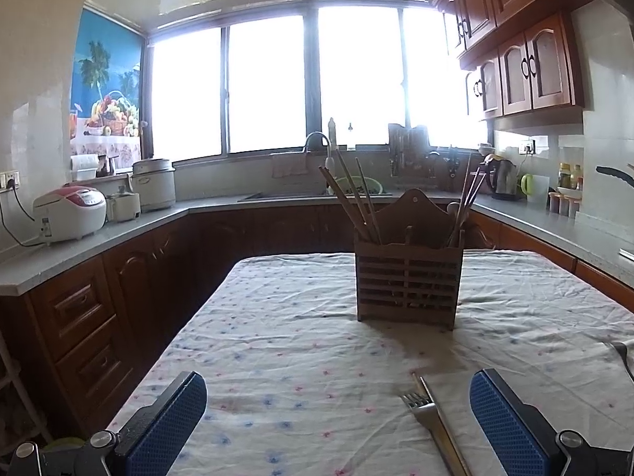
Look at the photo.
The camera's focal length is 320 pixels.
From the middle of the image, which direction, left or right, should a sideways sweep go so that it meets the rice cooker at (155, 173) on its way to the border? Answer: left
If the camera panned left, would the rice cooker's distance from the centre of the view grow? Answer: no
